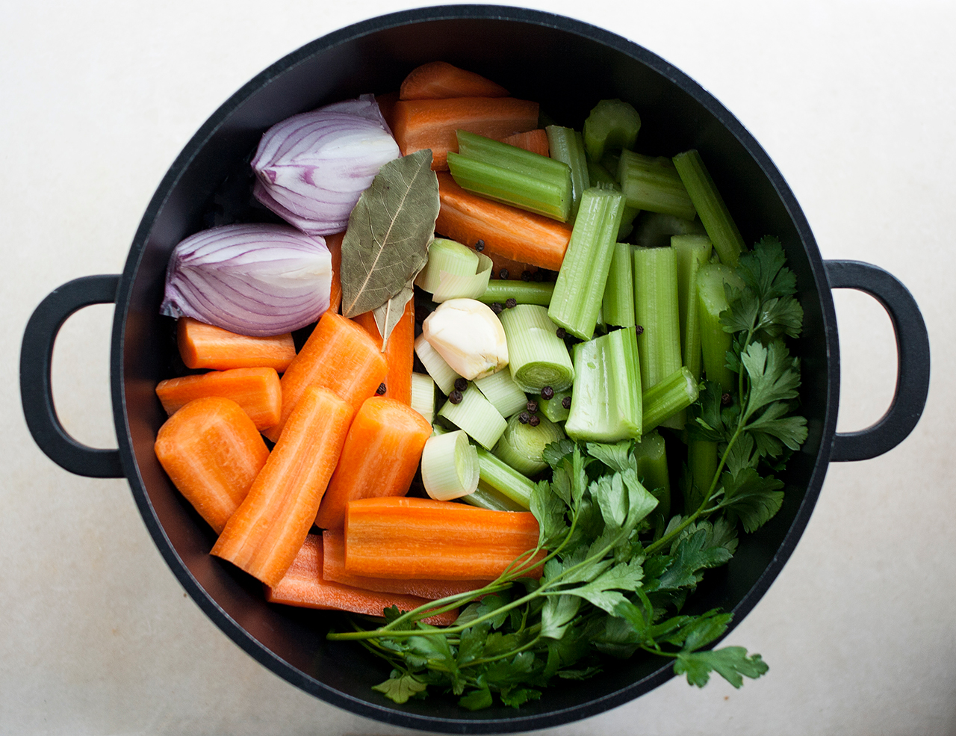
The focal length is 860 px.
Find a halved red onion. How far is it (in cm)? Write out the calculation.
Pixel: (249, 279)
Opposite edges: (167, 279), (330, 277)
Apparent size = sqrt((330 - 167)^2 + (279 - 277)^2) = 163 px
Actual size ≈ 5.9 cm
Distance = focal length * actual size / apparent size = 860 * 5.9 / 163 = 31.1 cm
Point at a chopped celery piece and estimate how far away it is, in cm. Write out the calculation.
Pixel: (586, 262)
Opposite edges: (569, 331), (605, 189)
Apparent size = sqrt((605 - 569)^2 + (331 - 189)^2) = 146 px
Actual size ≈ 5.6 cm
Distance = focal length * actual size / apparent size = 860 * 5.6 / 146 = 33.0 cm
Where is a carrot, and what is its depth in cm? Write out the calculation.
Pixel: (287, 489)
Opposite edges: (246, 571), (334, 394)
Apparent size = sqrt((334 - 246)^2 + (571 - 394)^2) = 198 px
Actual size ≈ 7.1 cm
Distance = focal length * actual size / apparent size = 860 * 7.1 / 198 = 30.8 cm
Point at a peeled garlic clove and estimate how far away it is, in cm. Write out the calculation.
Pixel: (467, 338)
Opposite edges: (435, 310), (503, 367)
Apparent size = sqrt((503 - 435)^2 + (367 - 310)^2) = 89 px
Actual size ≈ 3.4 cm
Distance = focal length * actual size / apparent size = 860 * 3.4 / 89 = 32.9 cm
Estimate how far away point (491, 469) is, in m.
0.33
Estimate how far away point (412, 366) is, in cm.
34.5
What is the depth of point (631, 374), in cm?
32.5
